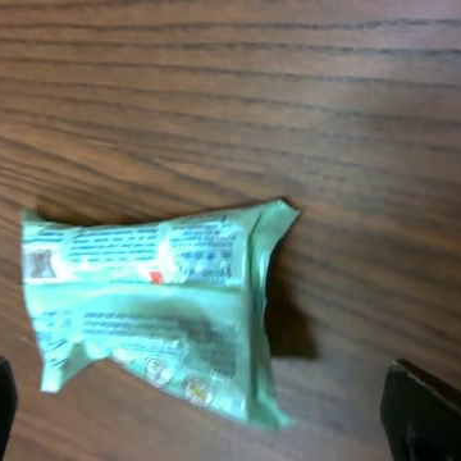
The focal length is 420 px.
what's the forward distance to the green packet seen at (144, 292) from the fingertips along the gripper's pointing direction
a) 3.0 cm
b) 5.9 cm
b)
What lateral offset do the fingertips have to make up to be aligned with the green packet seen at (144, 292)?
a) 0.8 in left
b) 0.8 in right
a)
